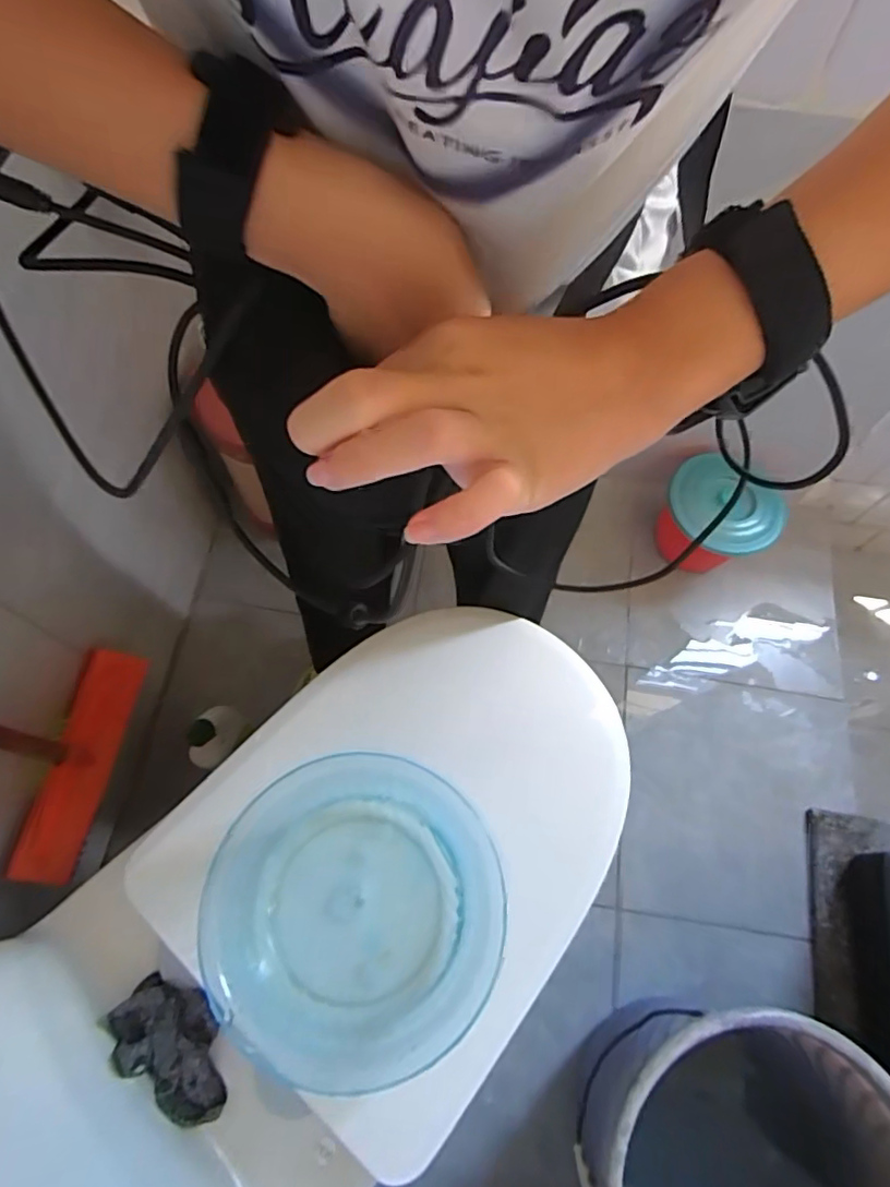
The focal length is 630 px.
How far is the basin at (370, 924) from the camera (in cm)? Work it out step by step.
Edges: (351, 752), (351, 1097)
Physical size ≈ 29.2 cm
Apparent size = 1097 - 752 = 345 px
Depth = focal length * physical size / apparent size = 630 * 29.2 / 345 = 53.3 cm
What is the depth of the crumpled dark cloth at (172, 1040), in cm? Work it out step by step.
Edges: (174, 983), (174, 1124)
Physical size ≈ 12.2 cm
Apparent size = 1124 - 983 = 141 px
Depth = focal length * physical size / apparent size = 630 * 12.2 / 141 = 54.5 cm
